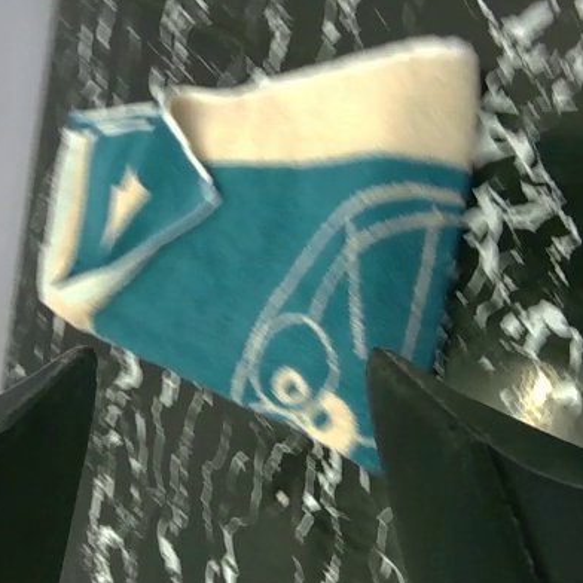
To bring the tool in line with the towel at (252, 235), nudge it right.
For the fingertips to be even with the towel at (252, 235), the arm must advance 151 mm.
